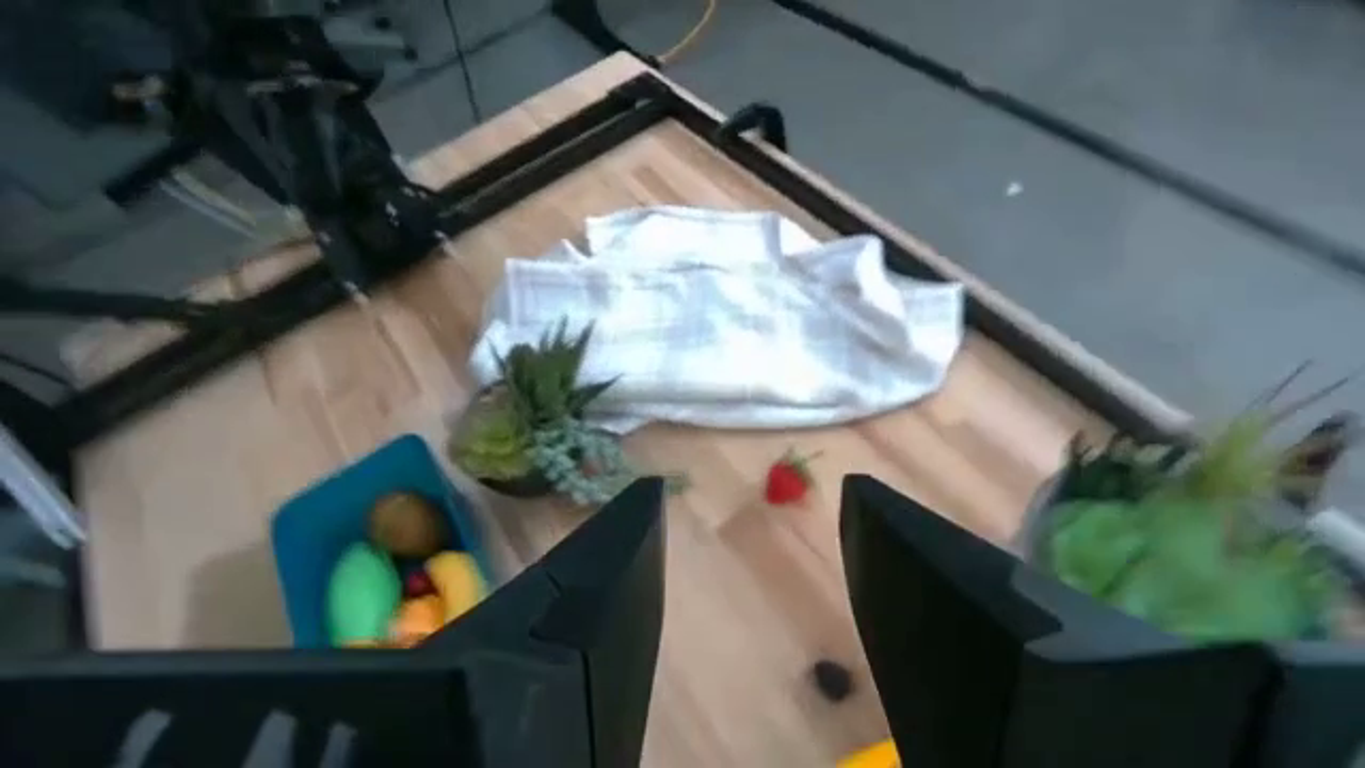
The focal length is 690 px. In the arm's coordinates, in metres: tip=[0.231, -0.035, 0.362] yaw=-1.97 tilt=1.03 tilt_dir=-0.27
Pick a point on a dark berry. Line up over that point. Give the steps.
Dark berry: at (828, 681)
Where the gripper would land: below the picture
Gap right in the picture ~ -0.005 m
Gap up in the picture ~ 0.068 m
Picture right, in the arm's axes = (cos(yaw), sin(yaw)) = (cos(-1.97), sin(-1.97)) = (-0.389, -0.921)
Picture up, in the arm's axes = (-sin(yaw), cos(yaw)) = (0.921, -0.389)
Move = gap right * picture right + gap up * picture up = -0.005 * (-0.389, -0.921) + 0.068 * (0.921, -0.389) = (0.065, -0.022) m
New position = tip + move = (0.231, -0.035) + (0.065, -0.022) = (0.296, -0.057) m
Distance to move = sqrt(0.065**2 + (-0.022)**2) = 0.069 m
Lined up before the move (within 0.02 m)? 0.069 >= 0.02, so no
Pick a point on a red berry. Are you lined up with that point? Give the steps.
Red berry: at (788, 481)
Where the gripper would land: below the picture
Gap right in the picture ~ -0.018 m
Gap up in the picture ~ 0.203 m
Picture right, in the arm's axes = (cos(yaw), sin(yaw)) = (cos(-1.97), sin(-1.97)) = (-0.389, -0.921)
Picture up, in the arm's axes = (-sin(yaw), cos(yaw)) = (0.921, -0.389)
Move = gap right * picture right + gap up * picture up = -0.018 * (-0.389, -0.921) + 0.203 * (0.921, -0.389) = (0.194, -0.062) m
New position = tip + move = (0.231, -0.035) + (0.194, -0.062) = (0.425, -0.097) m
Distance to move = sqrt(0.194**2 + (-0.062)**2) = 0.204 m
Lined up (within 0.02 m)? 0.204 >= 0.02, so no
